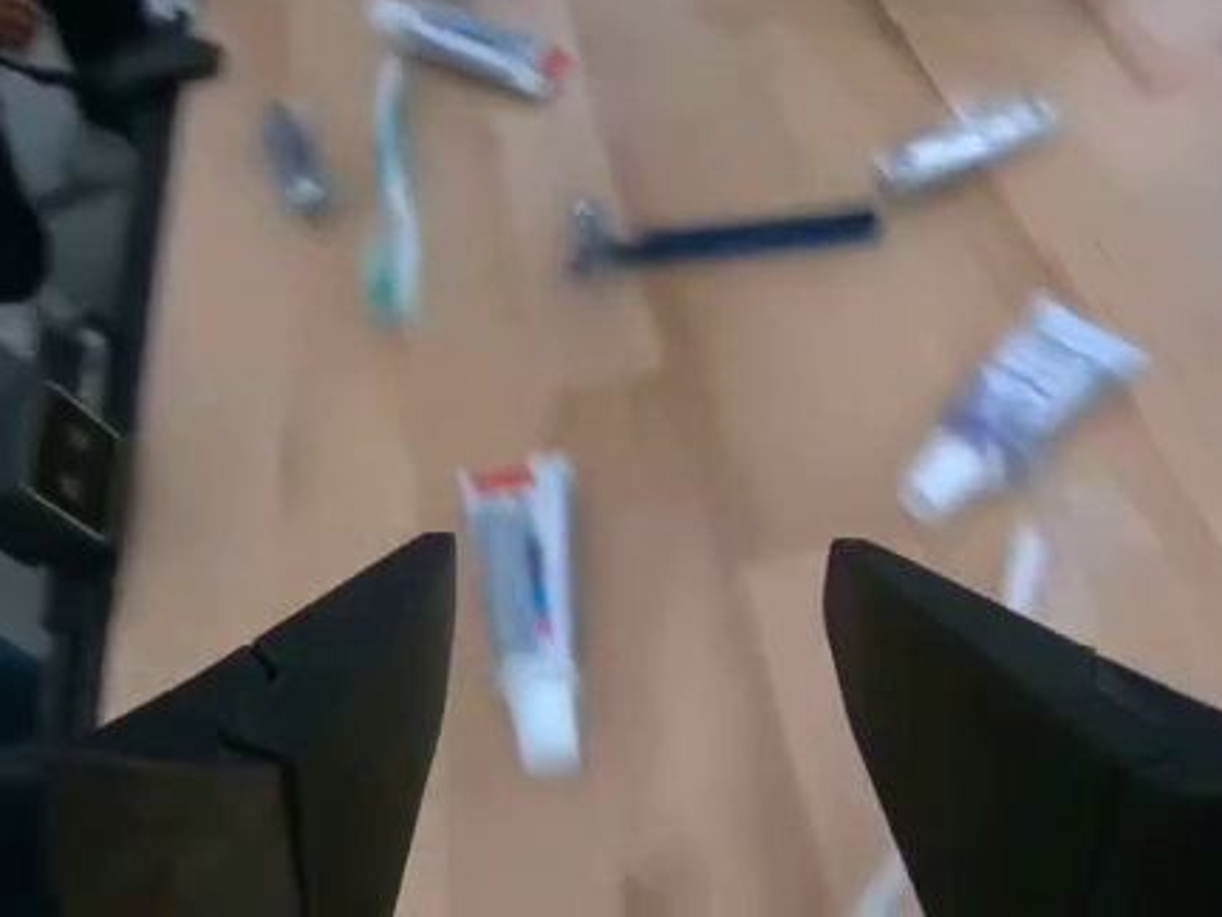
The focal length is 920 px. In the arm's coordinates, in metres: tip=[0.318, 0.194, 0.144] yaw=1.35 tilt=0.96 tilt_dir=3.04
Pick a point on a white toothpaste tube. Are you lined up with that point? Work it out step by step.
White toothpaste tube: pixel (519, 592)
Spot straight below the gripper: (717, 818)
Offset right in the image ≈ -0.050 m
Offset up in the image ≈ 0.057 m
Image right, in the arm's axes = (cos(yaw), sin(yaw)) = (cos(1.35), sin(1.35)) = (0.219, 0.976)
Image up, in the arm's axes = (-sin(yaw), cos(yaw)) = (-0.976, 0.219)
Move = offset right × image right + offset up × image up = -0.050 × (0.219, 0.976) + 0.057 × (-0.976, 0.219) = (-0.067, -0.036) m
Goal = tip + move = (0.318, 0.194) + (-0.067, -0.036) = (0.251, 0.158) m
Length of the move = √((-0.067)² + (-0.036)²) = 0.076 m
Lined up (within 0.02 m)? 0.076 ≥ 0.02, so no
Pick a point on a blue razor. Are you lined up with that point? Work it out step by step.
Blue razor: pixel (722, 239)
Spot straight below the gripper: (717, 818)
Offset right in the image ≈ 0.019 m
Offset up in the image ≈ 0.202 m
Image right, in the arm's axes = (cos(yaw), sin(yaw)) = (cos(1.35), sin(1.35)) = (0.219, 0.976)
Image up, in the arm's axes = (-sin(yaw), cos(yaw)) = (-0.976, 0.219)
Move = offset right × image right + offset up × image up = 0.019 × (0.219, 0.976) + 0.202 × (-0.976, 0.219) = (-0.193, 0.063) m
Goal = tip + move = (0.318, 0.194) + (-0.193, 0.063) = (0.125, 0.257) m
Length of the move = √((-0.193)² + 0.063²) = 0.203 m
Lined up (within 0.02 m)? 0.203 ≥ 0.02, so no
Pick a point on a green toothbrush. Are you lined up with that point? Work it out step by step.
Green toothbrush: pixel (388, 225)
Spot straight below the gripper: (717, 818)
Offset right in the image ≈ -0.113 m
Offset up in the image ≈ 0.227 m
Image right, in the arm's axes = (cos(yaw), sin(yaw)) = (cos(1.35), sin(1.35)) = (0.219, 0.976)
Image up, in the arm's axes = (-sin(yaw), cos(yaw)) = (-0.976, 0.219)
Move = offset right × image right + offset up × image up = -0.113 × (0.219, 0.976) + 0.227 × (-0.976, 0.219) = (-0.246, -0.061) m
Goal = tip + move = (0.318, 0.194) + (-0.246, -0.061) = (0.072, 0.133) m
Length of the move = √((-0.246)² + (-0.061)²) = 0.253 m
Lined up (within 0.02 m)? 0.253 ≥ 0.02, so no
